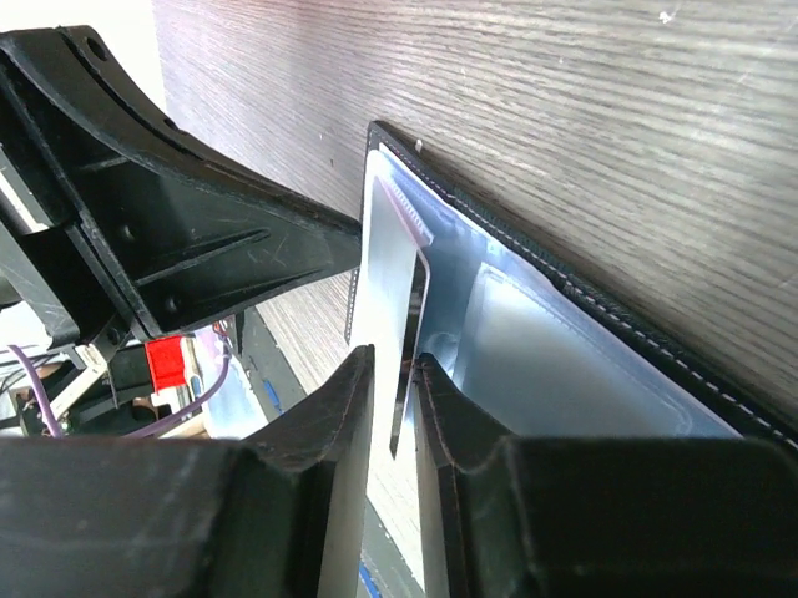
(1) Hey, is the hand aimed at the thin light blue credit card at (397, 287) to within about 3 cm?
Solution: yes
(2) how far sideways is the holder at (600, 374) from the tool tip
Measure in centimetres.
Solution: right by 4.6 cm
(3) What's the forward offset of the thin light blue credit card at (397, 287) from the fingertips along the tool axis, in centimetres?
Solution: 1.7 cm
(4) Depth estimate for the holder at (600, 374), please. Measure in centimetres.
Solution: 10.5 cm
